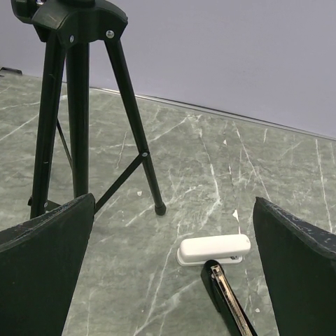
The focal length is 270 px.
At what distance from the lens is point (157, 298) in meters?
0.368

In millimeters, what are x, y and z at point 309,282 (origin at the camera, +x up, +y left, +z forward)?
(-35, -43, 80)

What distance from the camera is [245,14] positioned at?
55.1 centimetres

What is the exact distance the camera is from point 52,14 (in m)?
0.182

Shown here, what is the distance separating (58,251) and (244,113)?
2.258 feet

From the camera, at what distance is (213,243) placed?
392 millimetres

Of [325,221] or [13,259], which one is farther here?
[325,221]

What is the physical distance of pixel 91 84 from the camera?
672 mm

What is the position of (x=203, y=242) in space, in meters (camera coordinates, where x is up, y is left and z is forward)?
(-0.107, -0.051, 0.392)

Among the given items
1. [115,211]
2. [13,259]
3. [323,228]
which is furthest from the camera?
[323,228]

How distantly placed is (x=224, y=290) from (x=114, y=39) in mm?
327

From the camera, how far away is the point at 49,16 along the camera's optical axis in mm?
181

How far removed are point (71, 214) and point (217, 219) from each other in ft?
1.254

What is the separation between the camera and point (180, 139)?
0.598m

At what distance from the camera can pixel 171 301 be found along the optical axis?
370mm

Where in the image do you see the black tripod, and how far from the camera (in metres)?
(76,105), 0.257 metres

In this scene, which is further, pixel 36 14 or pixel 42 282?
pixel 36 14

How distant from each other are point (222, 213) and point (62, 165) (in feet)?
0.963
